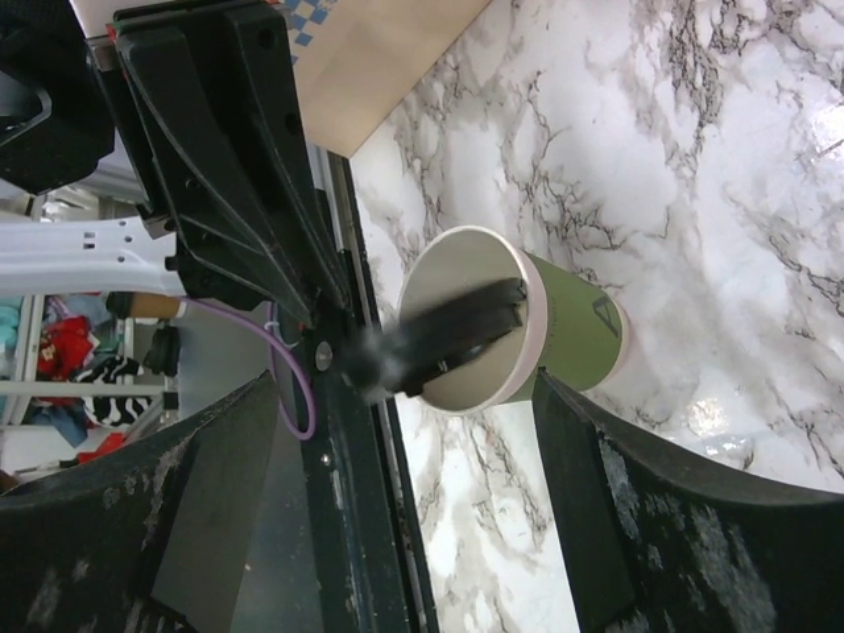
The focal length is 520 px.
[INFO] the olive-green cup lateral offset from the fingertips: Right: 7.3 centimeters
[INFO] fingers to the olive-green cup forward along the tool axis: 6.3 centimeters
